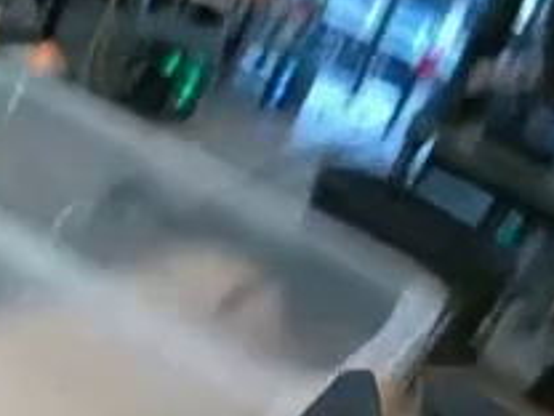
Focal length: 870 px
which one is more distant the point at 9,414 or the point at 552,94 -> point at 552,94
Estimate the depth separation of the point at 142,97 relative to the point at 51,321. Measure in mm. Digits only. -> 4293
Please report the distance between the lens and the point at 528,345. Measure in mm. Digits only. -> 798
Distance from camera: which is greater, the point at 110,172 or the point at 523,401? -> point at 523,401
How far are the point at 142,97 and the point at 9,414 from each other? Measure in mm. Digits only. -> 4357
